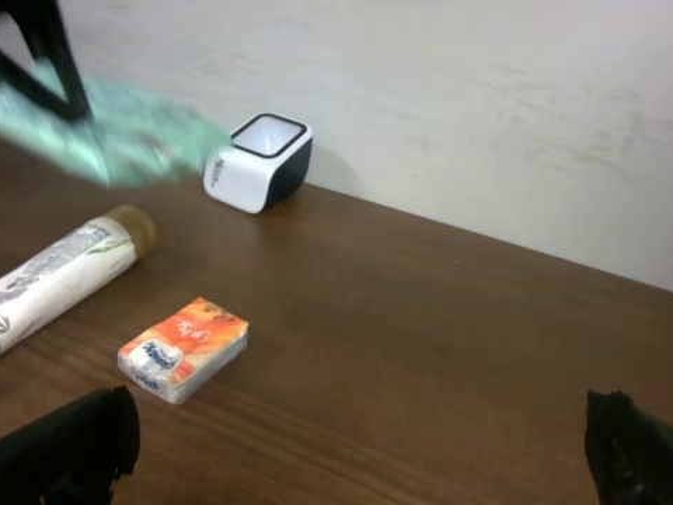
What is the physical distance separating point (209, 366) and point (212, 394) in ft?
0.062

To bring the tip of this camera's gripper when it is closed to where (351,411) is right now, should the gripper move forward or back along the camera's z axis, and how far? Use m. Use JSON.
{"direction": "forward", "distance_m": 0.216}

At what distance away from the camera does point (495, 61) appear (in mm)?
508

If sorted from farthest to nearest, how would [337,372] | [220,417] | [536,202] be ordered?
[536,202] → [337,372] → [220,417]

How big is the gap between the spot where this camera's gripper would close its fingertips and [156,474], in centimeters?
20.4

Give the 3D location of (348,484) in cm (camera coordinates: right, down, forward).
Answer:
(0.7, 13.5, 26.3)

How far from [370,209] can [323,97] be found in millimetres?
159

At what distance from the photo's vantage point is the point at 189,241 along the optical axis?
463 millimetres

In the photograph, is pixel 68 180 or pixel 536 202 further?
pixel 536 202

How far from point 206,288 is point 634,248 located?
508 mm

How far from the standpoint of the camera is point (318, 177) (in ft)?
2.112

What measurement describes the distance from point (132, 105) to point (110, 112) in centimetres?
1.3

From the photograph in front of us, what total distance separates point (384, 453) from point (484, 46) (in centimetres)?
44.2

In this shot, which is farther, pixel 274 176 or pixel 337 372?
pixel 274 176

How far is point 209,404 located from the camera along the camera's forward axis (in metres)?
0.296

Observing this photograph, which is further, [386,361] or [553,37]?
[553,37]

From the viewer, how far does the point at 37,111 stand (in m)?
0.255

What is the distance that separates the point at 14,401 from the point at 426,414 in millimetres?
261

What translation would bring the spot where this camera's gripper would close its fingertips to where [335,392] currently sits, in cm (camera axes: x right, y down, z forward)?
(-0.3, 6.5, 22.9)

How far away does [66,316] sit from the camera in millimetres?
343

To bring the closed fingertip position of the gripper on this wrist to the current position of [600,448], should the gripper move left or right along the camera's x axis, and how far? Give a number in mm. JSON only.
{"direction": "right", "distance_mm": 49}

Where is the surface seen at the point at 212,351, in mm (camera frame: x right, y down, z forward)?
(-82, 66, 304)

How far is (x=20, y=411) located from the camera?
0.883ft

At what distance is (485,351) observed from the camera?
39.3 centimetres

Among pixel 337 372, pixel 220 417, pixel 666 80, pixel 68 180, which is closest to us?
pixel 220 417

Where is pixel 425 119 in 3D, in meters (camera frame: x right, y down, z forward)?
(0.111, -0.165, 0.563)

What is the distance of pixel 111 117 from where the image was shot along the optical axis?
10.41 inches
